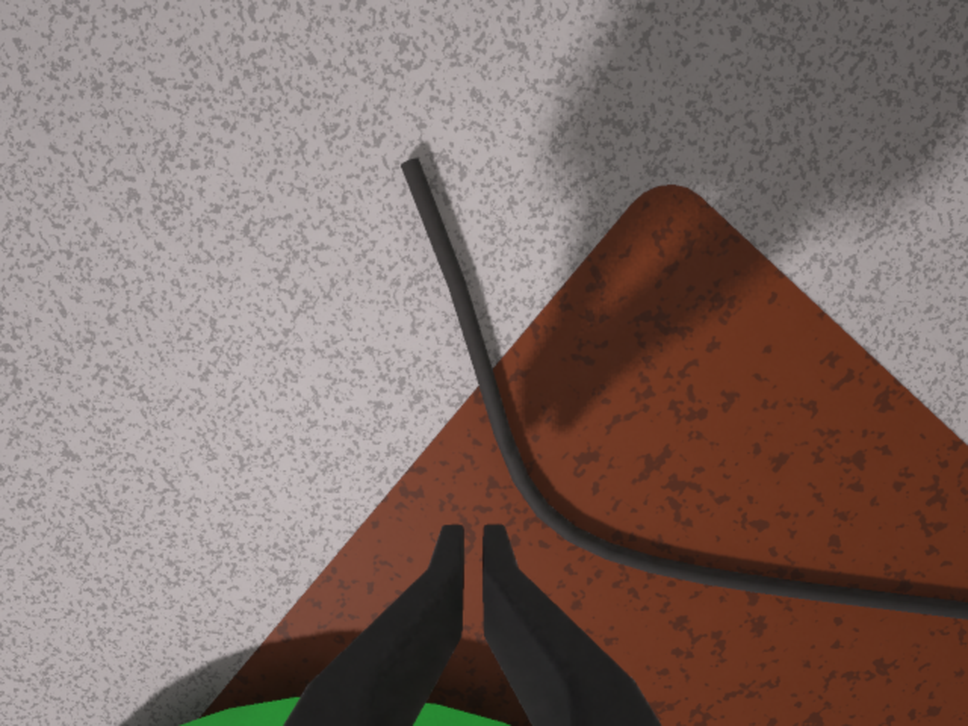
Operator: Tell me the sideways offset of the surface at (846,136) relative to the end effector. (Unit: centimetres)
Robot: Looks like 10.5 cm to the right.
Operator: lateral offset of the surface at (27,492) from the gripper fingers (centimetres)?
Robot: That's 14.8 cm to the left.
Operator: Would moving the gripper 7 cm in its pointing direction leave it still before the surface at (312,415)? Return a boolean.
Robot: false
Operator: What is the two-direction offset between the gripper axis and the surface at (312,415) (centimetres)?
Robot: Roughly 5.1 cm to the left and 2.8 cm up.
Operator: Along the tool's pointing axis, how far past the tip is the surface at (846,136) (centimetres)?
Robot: 2.9 cm ahead.
